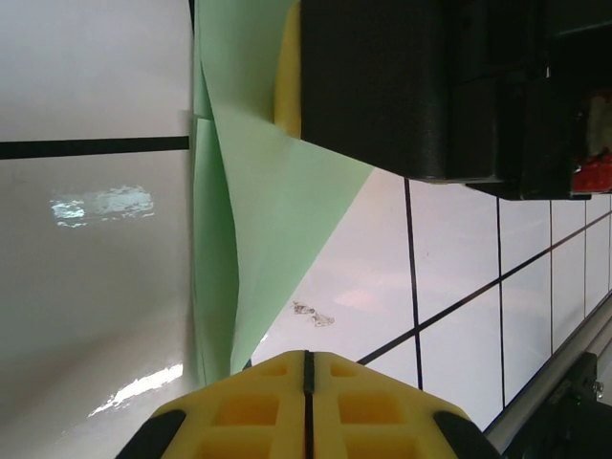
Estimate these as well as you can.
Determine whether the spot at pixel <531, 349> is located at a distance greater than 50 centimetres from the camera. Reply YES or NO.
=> NO
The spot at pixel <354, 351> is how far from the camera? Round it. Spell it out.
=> seventeen centimetres
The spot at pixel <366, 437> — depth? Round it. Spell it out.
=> six centimetres
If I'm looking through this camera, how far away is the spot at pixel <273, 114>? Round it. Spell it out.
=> thirteen centimetres
